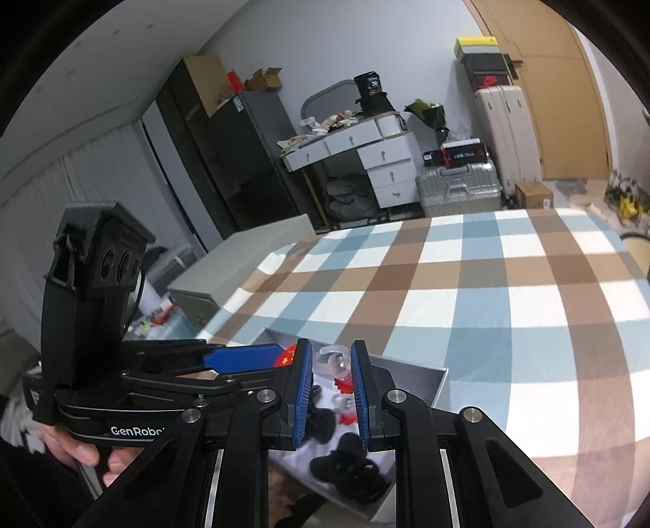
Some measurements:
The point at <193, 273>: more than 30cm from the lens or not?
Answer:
Yep.
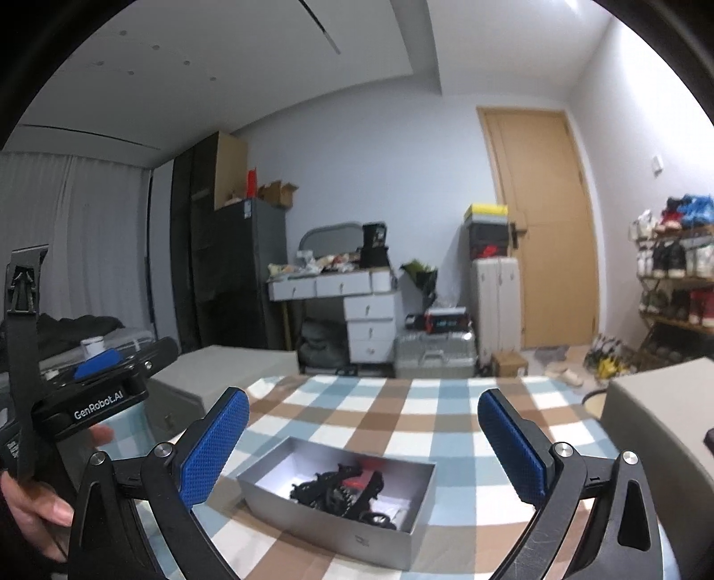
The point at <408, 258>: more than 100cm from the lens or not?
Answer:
Yep.
